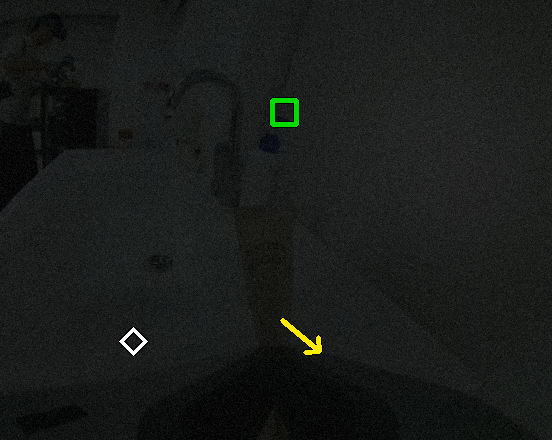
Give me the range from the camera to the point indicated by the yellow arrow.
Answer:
Around 211 millimetres.
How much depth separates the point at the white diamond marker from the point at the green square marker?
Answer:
My estimate is 352 millimetres.
